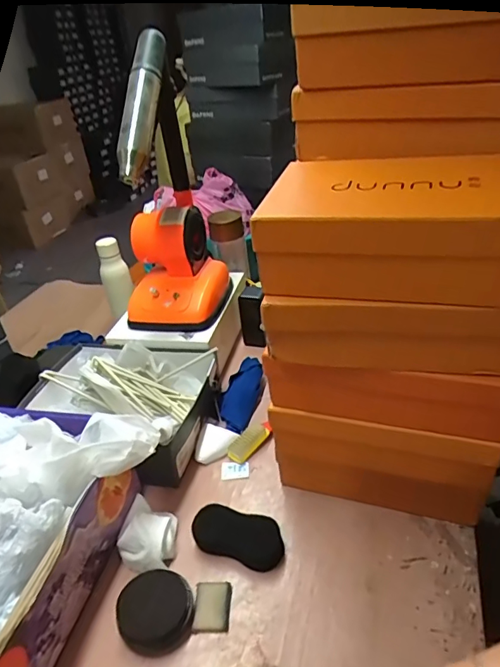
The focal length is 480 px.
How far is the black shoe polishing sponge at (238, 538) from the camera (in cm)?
66.6
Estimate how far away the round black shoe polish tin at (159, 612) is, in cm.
59.6
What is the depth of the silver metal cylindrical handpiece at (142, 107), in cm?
78.1
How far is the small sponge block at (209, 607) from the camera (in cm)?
60.8
